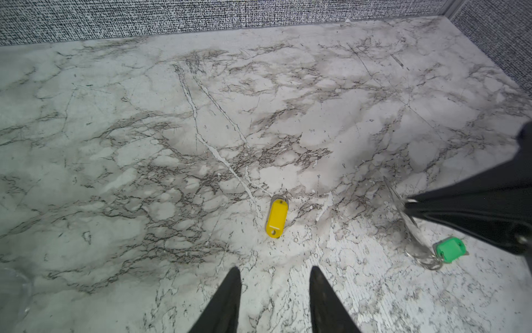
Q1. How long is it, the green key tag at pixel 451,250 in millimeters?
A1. 42 millimetres

